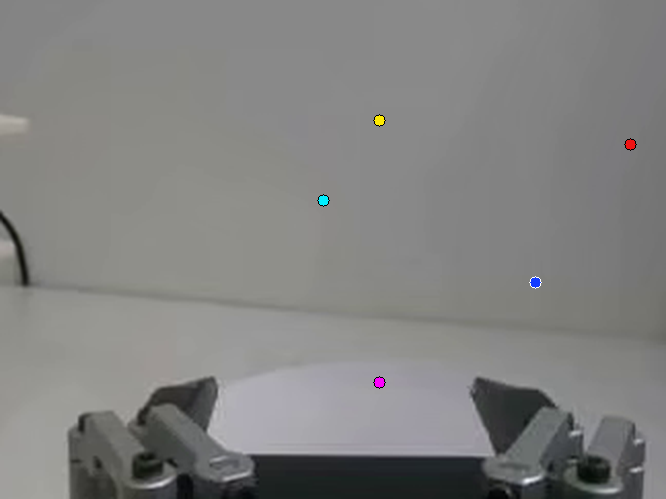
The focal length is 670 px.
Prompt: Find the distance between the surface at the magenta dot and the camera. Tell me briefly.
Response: That's 475 millimeters.

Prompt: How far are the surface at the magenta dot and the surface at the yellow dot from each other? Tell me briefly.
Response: roughly 244 millimeters

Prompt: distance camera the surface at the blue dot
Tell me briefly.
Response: I'd estimate 634 millimeters.

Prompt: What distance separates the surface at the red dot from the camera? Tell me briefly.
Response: About 595 millimeters from the camera.

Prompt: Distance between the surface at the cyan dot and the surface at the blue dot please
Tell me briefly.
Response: 212 millimeters or so.

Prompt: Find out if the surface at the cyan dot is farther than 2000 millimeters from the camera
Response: No

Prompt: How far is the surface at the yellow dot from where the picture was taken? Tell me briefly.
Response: I'd say 601 millimeters.

